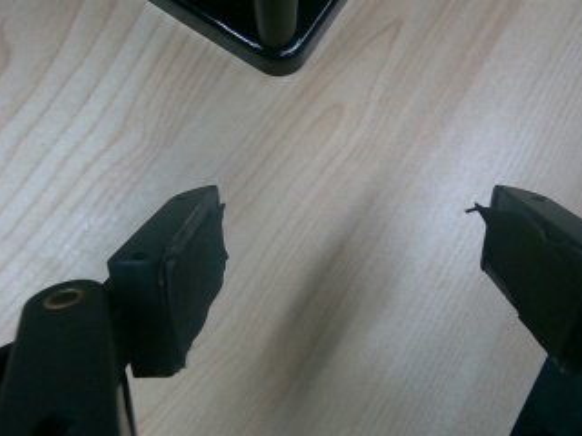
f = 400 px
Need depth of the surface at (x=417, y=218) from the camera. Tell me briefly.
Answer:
Around 6.3 in.
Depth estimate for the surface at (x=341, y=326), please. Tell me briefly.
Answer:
Estimated at 6.1 in.
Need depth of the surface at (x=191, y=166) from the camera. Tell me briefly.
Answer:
The depth is 6.4 in.
